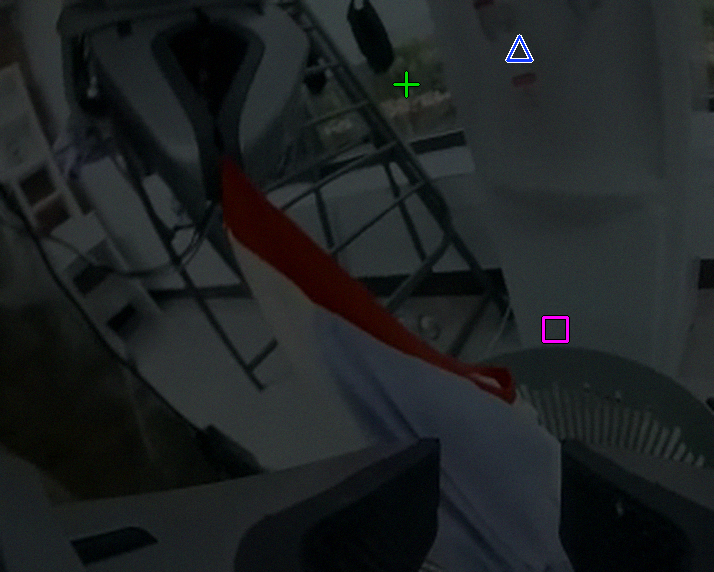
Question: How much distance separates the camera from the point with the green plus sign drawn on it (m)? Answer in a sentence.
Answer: The point with the green plus sign drawn on it appears at a camera distance of 1.053 metres.

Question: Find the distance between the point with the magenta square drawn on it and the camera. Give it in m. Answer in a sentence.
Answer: The depth at the point with the magenta square drawn on it is 0.499 metres.

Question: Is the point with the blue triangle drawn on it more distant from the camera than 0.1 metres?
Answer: Yes

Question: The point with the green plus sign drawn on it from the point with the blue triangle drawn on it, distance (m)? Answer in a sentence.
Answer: In the real scene, the point with the green plus sign drawn on it and the point with the blue triangle drawn on it are separated by 0.844 metres, point to point.

